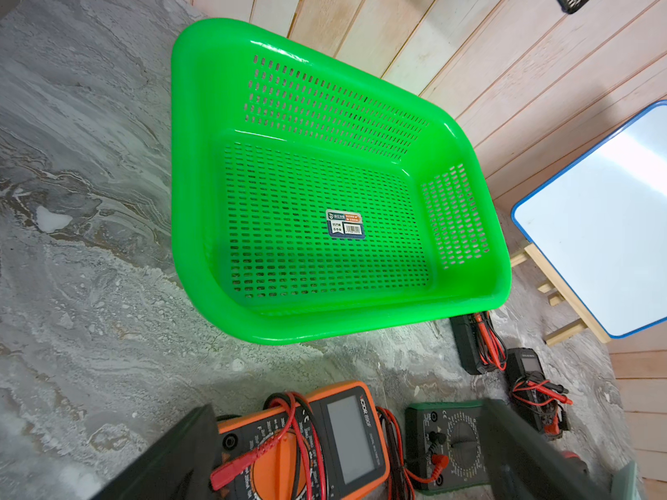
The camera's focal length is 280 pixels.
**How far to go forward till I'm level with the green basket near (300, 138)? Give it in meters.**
Around 0.313 m

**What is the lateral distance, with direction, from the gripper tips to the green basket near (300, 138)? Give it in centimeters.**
5.9 cm left

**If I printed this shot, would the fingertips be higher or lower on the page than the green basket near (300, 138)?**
Lower

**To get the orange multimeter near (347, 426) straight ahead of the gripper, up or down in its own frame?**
Down

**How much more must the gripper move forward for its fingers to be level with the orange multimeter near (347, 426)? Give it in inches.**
Around 3.6 in

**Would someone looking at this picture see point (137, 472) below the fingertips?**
Yes

